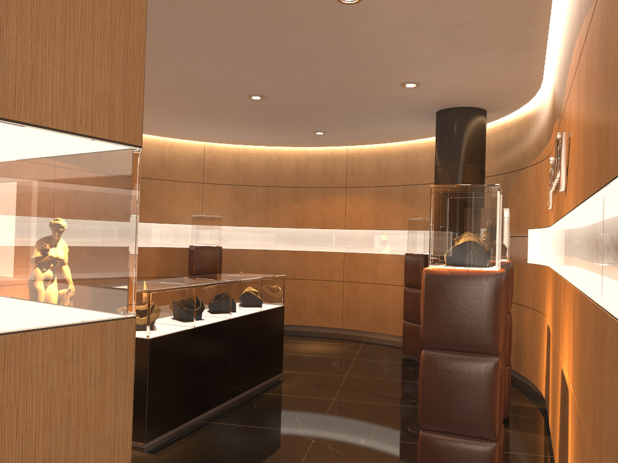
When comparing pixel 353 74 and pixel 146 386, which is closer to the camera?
pixel 146 386

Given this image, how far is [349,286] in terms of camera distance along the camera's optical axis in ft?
30.8

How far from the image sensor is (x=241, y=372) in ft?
17.9

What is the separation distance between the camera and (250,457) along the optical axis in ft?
13.2

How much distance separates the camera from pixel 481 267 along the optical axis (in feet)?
10.2

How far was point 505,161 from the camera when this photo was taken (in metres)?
7.03

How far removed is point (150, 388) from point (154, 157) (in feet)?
18.6

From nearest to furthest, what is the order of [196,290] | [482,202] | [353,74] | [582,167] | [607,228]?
[607,228] → [582,167] → [482,202] → [196,290] → [353,74]

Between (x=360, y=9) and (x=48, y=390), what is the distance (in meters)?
3.47

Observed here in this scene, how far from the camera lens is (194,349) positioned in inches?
183

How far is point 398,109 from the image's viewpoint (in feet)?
21.9

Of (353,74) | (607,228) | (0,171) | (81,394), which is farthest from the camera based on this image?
(353,74)

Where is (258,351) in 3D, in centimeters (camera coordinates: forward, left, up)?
(579, 55, -130)

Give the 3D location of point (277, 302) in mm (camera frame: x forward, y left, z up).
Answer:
(6250, 363, -835)

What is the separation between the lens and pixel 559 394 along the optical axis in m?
3.56

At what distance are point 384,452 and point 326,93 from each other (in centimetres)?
381

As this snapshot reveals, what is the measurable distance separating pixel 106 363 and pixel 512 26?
156 inches

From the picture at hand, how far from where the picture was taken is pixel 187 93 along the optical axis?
624 cm

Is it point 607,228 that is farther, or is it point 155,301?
point 155,301

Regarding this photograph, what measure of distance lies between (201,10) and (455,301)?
2745 mm

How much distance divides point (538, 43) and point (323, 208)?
558 cm

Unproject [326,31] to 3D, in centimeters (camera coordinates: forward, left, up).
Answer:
(425, -14, 159)

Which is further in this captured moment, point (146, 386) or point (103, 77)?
point (146, 386)
